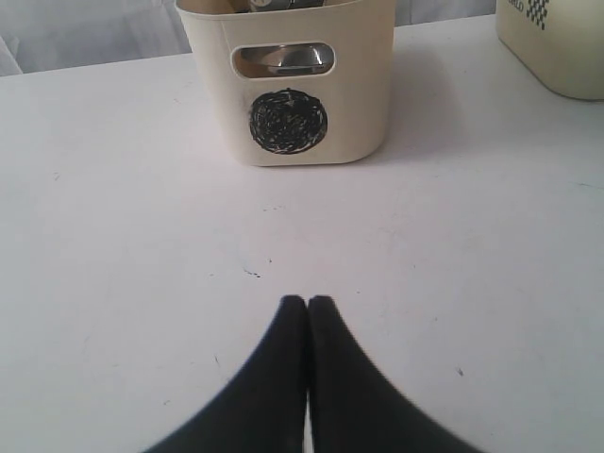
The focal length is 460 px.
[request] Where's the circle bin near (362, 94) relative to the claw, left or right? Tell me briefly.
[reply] Right, no doubt.
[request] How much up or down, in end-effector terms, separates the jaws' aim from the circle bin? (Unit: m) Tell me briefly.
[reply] Moving 0.024 meters up aligns it.
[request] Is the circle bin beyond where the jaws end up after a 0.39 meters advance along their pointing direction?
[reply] No
